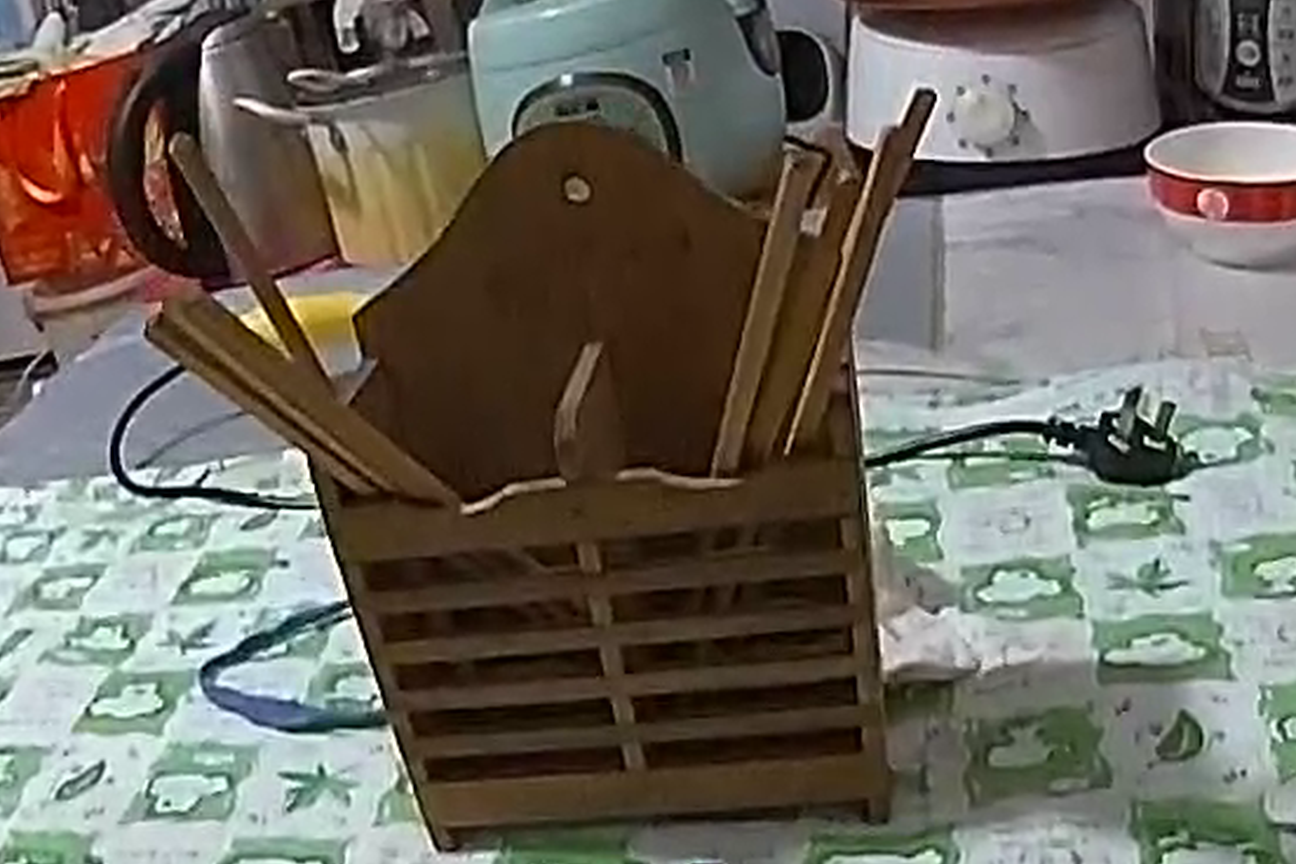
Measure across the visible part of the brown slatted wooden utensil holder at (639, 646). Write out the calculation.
Physical span ≈ 14.4 cm
Edges: (383, 693), (875, 594)
Apparent span = √((875 - 383)² + (693 - 594)²) = 502 px
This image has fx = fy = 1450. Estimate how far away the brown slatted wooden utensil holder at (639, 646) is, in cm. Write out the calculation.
Depth = focal length × physical span / apparent span = 1450 × 14.4 / 502 = 41.6 cm
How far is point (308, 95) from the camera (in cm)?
104.0
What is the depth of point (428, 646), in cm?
40.2
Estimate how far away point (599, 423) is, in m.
0.387
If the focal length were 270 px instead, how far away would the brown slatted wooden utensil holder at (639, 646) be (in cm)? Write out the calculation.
Depth = focal length × physical span / apparent span = 270 × 14.4 / 502 = 7.7 cm
